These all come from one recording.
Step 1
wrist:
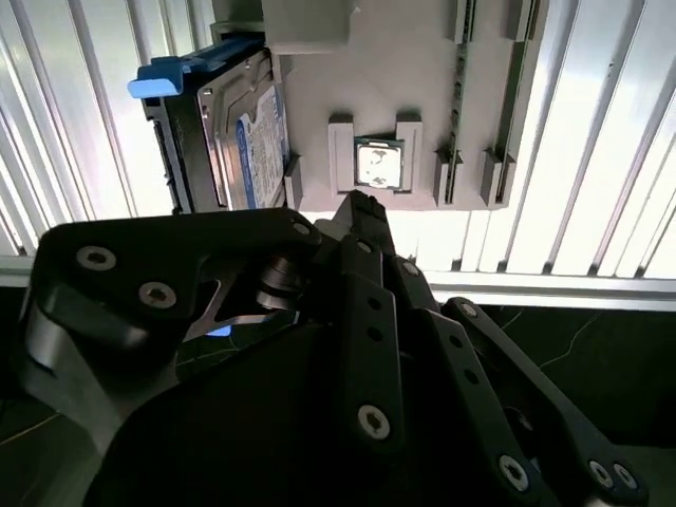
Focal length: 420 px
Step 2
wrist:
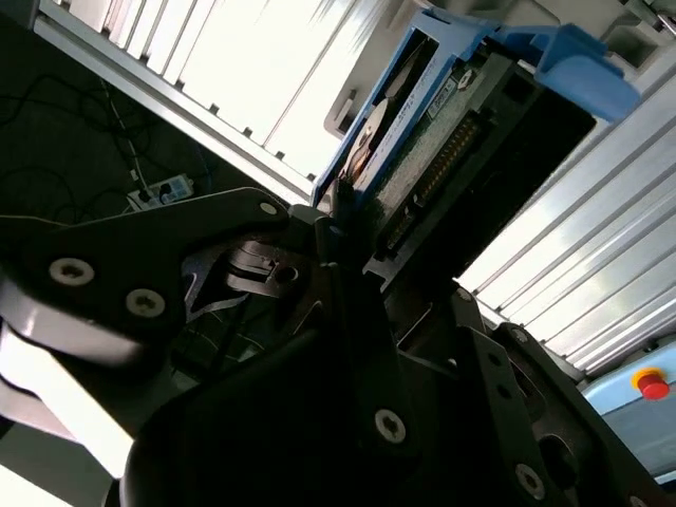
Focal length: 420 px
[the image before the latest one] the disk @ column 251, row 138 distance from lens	8.3 in.
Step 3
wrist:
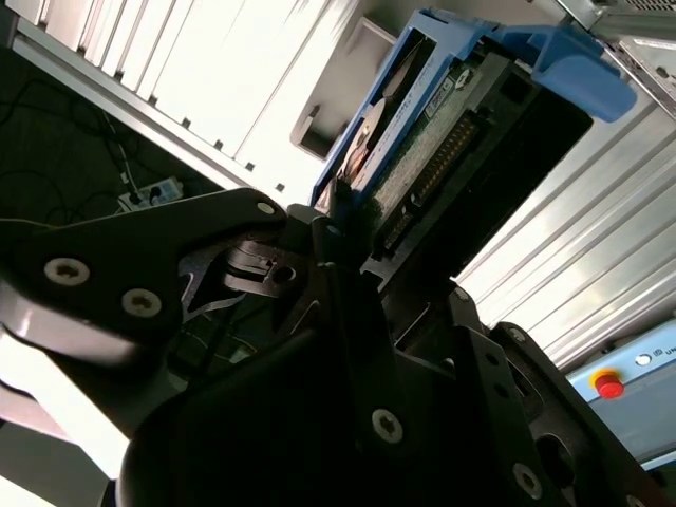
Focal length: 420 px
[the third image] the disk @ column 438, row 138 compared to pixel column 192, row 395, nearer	Pixel column 192, row 395.
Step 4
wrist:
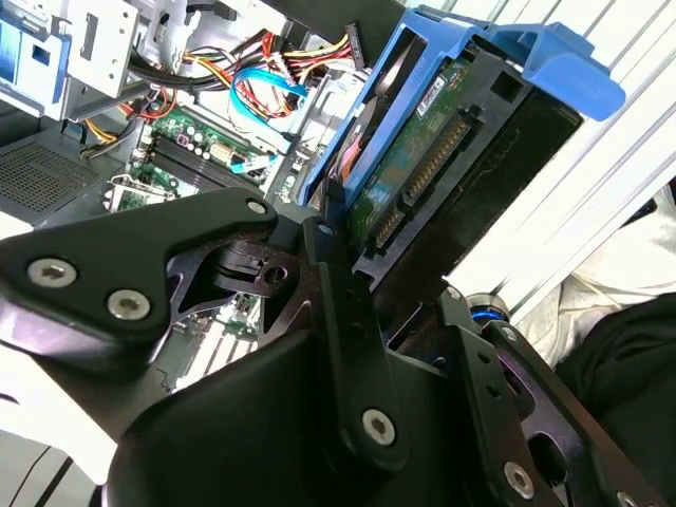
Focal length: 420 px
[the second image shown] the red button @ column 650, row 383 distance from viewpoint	18.9 in.
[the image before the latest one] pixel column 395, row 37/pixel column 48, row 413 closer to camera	Pixel column 48, row 413.
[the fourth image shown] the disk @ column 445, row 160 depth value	4.2 in.
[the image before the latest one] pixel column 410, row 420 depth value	2.8 in.
